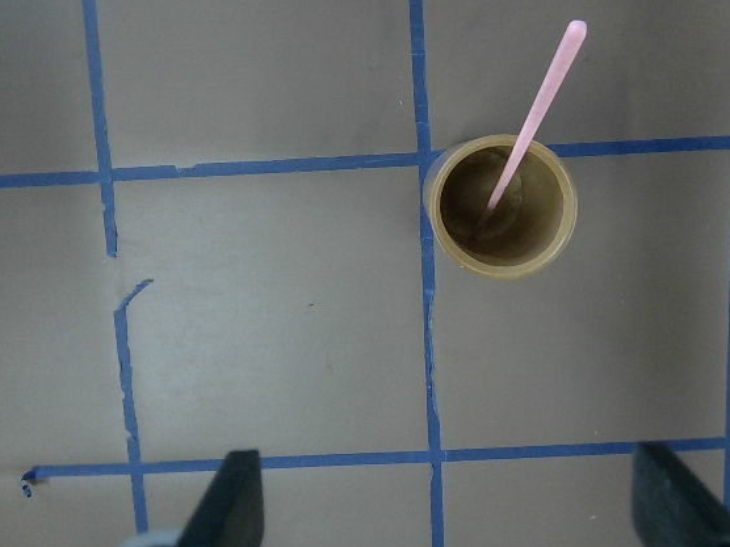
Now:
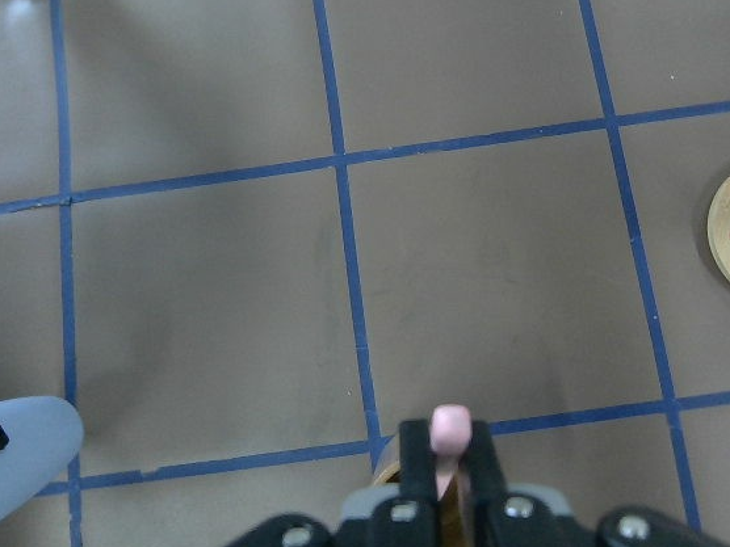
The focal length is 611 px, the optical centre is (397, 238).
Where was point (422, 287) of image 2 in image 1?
out of view
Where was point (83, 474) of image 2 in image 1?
[114, 165]
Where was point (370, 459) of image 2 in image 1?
[419, 172]
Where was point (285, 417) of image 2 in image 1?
[331, 122]
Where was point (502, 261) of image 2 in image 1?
out of view
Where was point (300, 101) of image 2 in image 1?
out of view
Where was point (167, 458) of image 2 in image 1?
[204, 155]
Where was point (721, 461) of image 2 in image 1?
out of view
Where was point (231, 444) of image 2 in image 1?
[272, 145]
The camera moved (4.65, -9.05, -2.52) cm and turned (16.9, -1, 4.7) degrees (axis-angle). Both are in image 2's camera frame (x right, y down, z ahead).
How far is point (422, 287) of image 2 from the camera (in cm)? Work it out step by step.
Same point in image 1: out of view, so can't triangulate
Estimated depth ~ 50.5 cm
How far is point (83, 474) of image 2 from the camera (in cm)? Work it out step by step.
Same point in image 1: (114, 165)
Lens distortion: small
Corrected for the turn = (114, 165) rotated by (-16.9, 1, -4.7) degrees = (125, 370)
Disparity in y = 370 - 474 = -104 px
Pixels from centre = 370 - 238 = 132 px
Depth = (focal length * move down - pixels from centre * move ahead) / disparity = (611 * (-9.05) - 132 * (-2.52)) / (-104) = (-5529.55 - (-332.64)) / (-104) = -5196.91 / (-104) = 50.0 cm
